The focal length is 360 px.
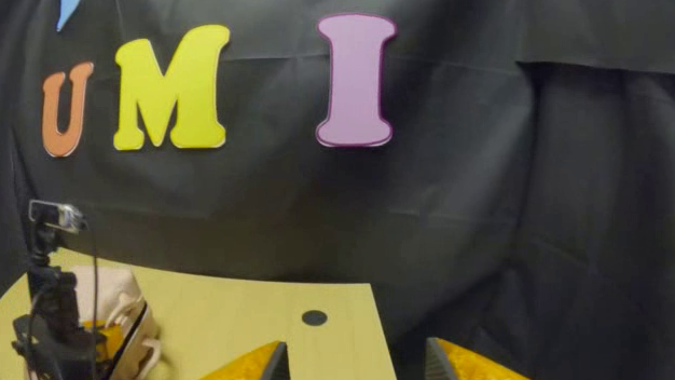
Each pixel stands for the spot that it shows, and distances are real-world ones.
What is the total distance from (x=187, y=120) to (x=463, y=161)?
2.141ft

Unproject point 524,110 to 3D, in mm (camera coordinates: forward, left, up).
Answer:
(757, -448, 228)

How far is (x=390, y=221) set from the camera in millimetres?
823

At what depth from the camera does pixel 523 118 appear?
758mm

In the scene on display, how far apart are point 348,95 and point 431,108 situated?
0.187m

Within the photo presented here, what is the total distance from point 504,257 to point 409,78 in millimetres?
565

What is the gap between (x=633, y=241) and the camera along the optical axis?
1.585 feet

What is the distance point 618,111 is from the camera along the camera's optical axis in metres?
0.519

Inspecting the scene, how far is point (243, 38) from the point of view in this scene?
0.718m

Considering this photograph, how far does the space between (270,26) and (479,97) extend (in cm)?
50.7

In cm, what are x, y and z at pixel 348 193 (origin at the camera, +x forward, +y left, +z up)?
(80.7, -2.6, -0.8)

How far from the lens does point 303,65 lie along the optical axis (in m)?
0.734

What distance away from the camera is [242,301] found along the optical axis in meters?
0.767

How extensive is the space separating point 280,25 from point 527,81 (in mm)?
597

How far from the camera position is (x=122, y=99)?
2.458ft

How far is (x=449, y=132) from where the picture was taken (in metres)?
0.774

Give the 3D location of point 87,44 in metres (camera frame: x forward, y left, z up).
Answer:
(0.697, 0.668, 0.462)

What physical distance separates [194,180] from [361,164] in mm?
397
